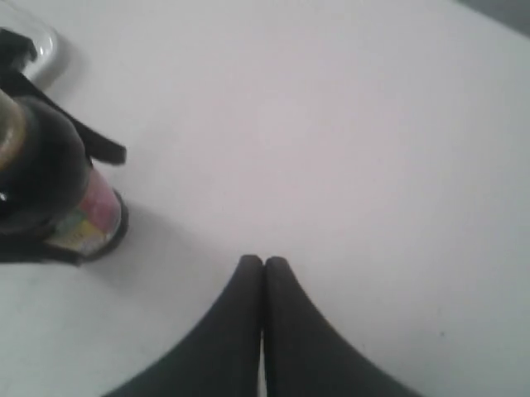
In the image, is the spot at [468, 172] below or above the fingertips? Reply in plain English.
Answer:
The spot at [468, 172] appears above the fingertips in the image.
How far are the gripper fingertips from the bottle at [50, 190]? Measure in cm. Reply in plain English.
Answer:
The Euclidean distance from the gripper fingertips to the bottle at [50, 190] is 10.9 cm.
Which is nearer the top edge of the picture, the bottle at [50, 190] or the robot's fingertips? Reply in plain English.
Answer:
The bottle at [50, 190] is nearer the top of the picture than the robot's fingertips.
